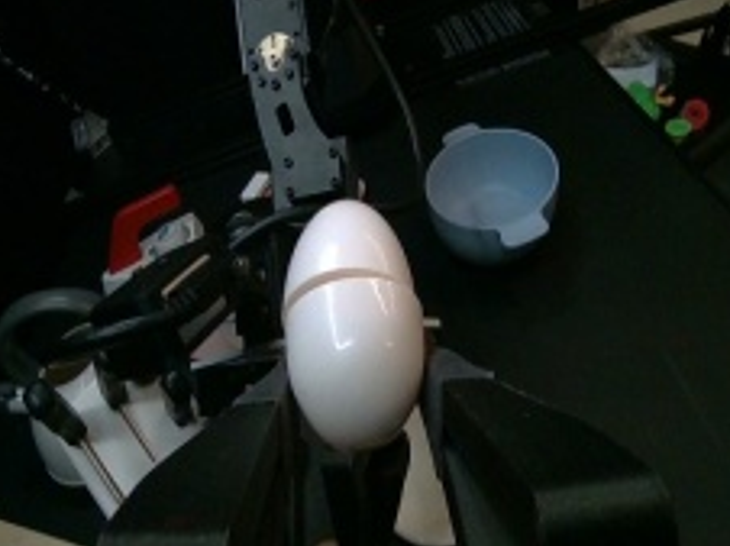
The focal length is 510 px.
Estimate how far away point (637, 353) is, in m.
0.394
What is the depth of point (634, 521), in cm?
7.2
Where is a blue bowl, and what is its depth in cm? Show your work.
Location: (489, 185)
Edge pixels: (475, 263), (503, 126)
Size in pixels = sqrt((503 - 475)^2 + (263 - 126)^2) = 140 px
True size ≈ 13.7 cm
Distance = focal length * true size / size in pixels = 510 * 13.7 / 140 = 49.9 cm
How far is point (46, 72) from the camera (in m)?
0.692
